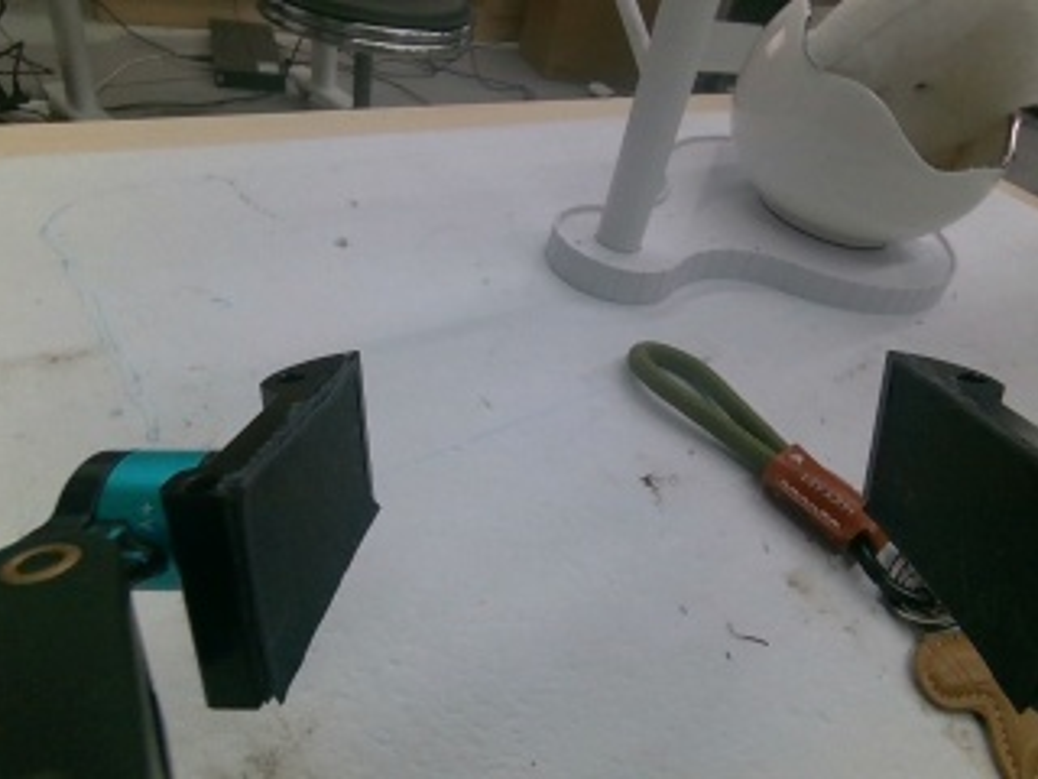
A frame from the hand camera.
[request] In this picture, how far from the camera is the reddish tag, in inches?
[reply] 8.4
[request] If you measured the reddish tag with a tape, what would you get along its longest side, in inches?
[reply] 1.5
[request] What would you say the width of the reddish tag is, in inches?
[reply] 0.7
